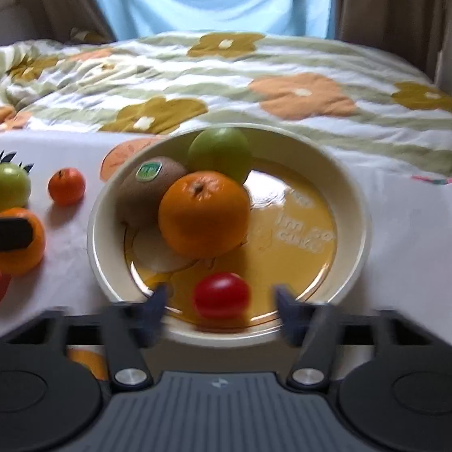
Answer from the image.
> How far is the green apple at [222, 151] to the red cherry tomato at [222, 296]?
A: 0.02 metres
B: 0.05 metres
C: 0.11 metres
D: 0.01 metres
C: 0.11 metres
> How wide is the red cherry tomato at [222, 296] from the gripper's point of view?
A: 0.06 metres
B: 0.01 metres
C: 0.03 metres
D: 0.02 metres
C: 0.03 metres
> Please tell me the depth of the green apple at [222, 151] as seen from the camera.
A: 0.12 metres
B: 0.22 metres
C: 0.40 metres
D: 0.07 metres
B: 0.22 metres
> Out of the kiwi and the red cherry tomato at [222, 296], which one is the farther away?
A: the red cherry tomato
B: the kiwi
B: the kiwi
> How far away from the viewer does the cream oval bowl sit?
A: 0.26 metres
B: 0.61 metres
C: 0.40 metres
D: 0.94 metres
A: 0.26 metres
